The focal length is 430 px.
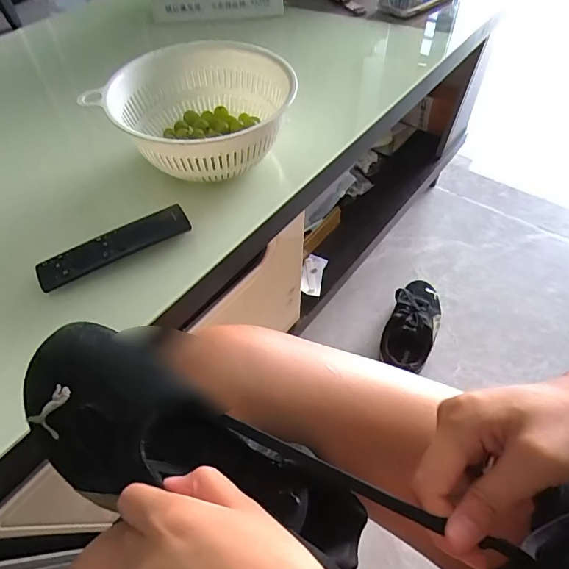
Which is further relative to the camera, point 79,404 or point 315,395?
point 315,395

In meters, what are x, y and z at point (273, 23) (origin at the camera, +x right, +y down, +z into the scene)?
(-0.021, -0.469, 0.778)

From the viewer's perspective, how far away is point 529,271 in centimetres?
101.8

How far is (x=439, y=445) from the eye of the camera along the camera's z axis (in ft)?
0.723

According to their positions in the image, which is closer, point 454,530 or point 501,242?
point 454,530

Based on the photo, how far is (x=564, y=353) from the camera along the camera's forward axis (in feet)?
2.769

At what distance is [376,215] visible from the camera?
37.38 inches

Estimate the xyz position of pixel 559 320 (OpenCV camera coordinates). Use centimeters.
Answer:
(58.9, 7.8, 92.3)

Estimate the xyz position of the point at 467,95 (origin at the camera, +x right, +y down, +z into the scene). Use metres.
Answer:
(0.449, -0.462, 1.057)

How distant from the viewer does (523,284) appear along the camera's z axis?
3.265 ft

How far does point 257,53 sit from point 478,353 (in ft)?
2.256

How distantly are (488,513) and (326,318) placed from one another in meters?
0.706

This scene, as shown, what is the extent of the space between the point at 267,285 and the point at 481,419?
1.660 ft

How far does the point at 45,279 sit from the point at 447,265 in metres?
0.874

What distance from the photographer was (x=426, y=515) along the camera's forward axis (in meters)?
0.209

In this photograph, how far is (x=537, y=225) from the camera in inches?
44.04

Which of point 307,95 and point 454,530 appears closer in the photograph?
point 454,530

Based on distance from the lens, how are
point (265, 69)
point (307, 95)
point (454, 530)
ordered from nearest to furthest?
point (454, 530) → point (265, 69) → point (307, 95)

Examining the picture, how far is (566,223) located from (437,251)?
376 millimetres

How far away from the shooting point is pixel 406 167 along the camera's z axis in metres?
1.005

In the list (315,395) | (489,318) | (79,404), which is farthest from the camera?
(489,318)

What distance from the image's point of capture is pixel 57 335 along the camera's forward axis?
249 millimetres

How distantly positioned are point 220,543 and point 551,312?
975 mm
